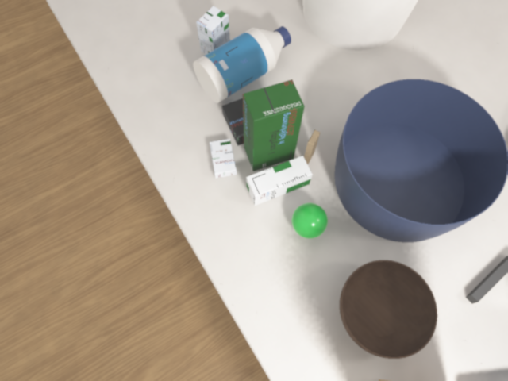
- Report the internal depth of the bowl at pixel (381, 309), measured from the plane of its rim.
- 0.046 metres
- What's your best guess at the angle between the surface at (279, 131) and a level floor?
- 90 deg
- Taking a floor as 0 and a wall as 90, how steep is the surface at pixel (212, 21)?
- 0 deg
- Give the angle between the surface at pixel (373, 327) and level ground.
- 0 deg
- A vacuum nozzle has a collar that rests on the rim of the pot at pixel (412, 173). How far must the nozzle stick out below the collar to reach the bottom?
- 0.100 metres
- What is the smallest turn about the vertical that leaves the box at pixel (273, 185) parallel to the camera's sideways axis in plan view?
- 23 deg
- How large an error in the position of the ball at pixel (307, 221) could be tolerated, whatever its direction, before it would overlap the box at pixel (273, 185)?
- 0.032 metres
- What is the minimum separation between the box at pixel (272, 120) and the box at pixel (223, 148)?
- 0.019 metres
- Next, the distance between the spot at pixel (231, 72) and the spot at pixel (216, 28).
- 0.081 metres
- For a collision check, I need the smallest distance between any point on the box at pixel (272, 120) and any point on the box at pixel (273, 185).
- 0.015 metres
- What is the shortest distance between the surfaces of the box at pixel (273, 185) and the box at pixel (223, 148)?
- 0.024 metres
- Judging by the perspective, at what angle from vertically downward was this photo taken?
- 22 deg
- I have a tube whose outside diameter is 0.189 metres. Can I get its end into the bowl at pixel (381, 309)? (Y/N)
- N
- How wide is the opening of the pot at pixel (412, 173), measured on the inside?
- 0.201 metres
